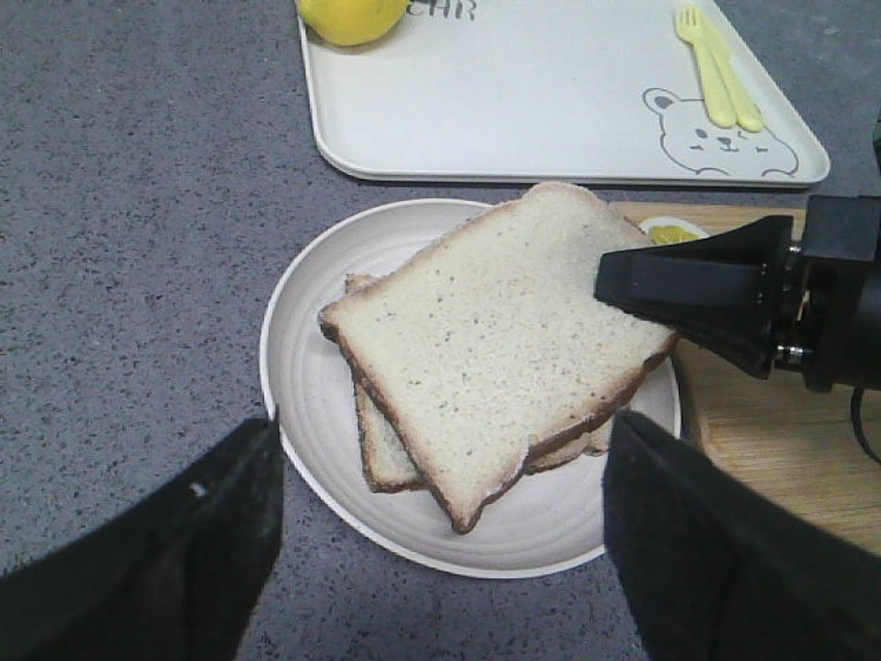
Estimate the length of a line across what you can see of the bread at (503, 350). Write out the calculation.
Real span: about 11.8 cm
Edges: (446, 233), (559, 466)
Apparent span = sqrt((559 - 446)^2 + (466 - 233)^2) = 259 px
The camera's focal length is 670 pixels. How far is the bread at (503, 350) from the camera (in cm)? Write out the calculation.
Distance = focal length * real span / apparent span = 670 * 11.8 / 259 = 30.5 cm
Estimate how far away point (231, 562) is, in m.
0.09
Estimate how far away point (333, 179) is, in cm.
39.8
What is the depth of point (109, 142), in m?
0.38
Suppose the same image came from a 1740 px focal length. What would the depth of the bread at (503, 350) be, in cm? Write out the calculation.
Distance = focal length * real span / apparent span = 1740 * 11.8 / 259 = 79.3 cm
